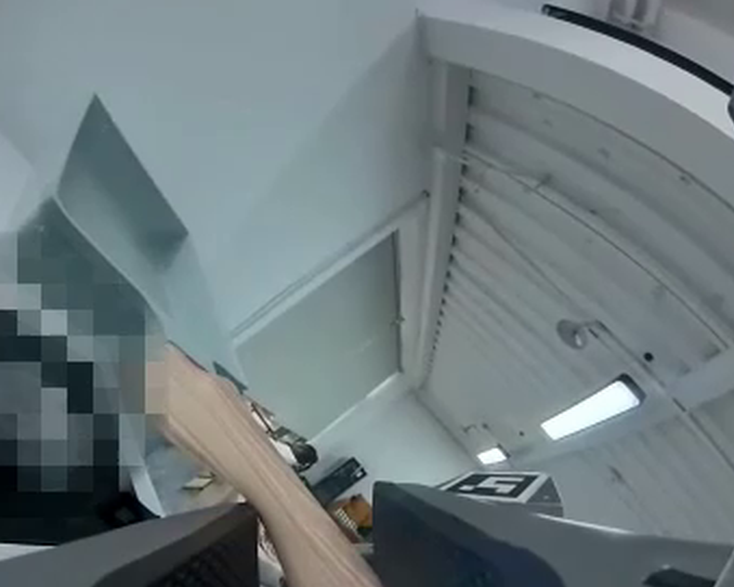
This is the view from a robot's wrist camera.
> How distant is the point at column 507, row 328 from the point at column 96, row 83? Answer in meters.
about 3.11 m
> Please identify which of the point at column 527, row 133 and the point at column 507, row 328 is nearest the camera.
the point at column 527, row 133
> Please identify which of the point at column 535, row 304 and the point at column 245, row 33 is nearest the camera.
the point at column 245, row 33
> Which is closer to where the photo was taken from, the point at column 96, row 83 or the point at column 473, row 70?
the point at column 96, row 83
